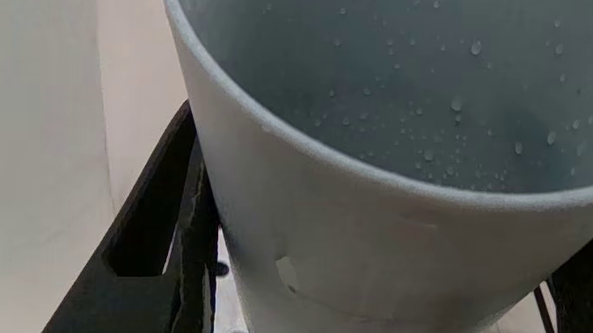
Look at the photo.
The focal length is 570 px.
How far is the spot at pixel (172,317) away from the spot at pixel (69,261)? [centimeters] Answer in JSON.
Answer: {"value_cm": 11.7}
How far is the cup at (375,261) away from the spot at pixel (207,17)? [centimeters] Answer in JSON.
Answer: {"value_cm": 5.1}
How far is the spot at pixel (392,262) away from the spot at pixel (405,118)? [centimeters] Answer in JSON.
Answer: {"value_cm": 7.9}
